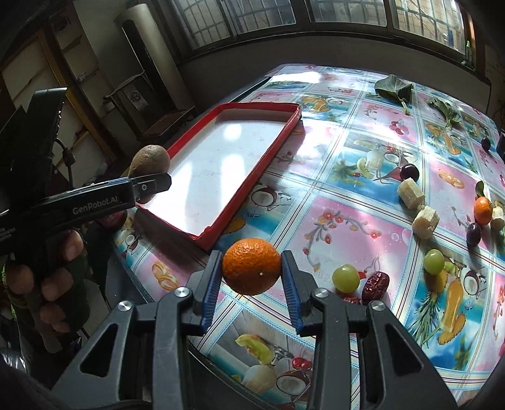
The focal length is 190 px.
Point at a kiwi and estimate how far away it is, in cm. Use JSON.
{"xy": [151, 160], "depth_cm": 17.1}
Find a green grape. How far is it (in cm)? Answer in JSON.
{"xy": [346, 276], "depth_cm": 14.1}
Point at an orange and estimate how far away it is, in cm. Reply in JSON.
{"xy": [251, 262], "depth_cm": 10.4}
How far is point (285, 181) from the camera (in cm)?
25.0
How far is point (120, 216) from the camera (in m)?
0.294
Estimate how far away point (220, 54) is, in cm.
130.8
